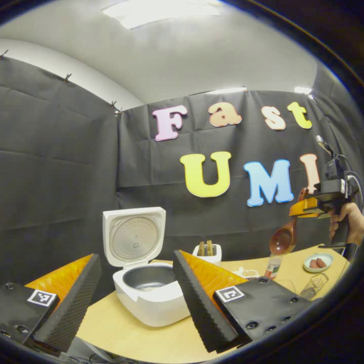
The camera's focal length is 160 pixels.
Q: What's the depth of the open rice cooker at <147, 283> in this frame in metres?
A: 0.560
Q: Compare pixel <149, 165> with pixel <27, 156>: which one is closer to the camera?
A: pixel <27, 156>
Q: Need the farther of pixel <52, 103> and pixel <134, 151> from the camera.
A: pixel <134, 151>
